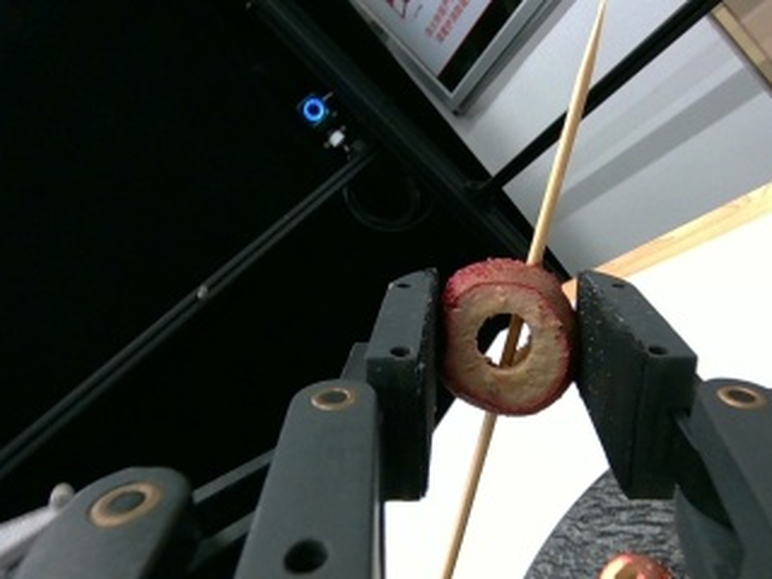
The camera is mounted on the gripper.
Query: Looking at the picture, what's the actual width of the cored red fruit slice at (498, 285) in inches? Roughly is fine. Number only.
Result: 1
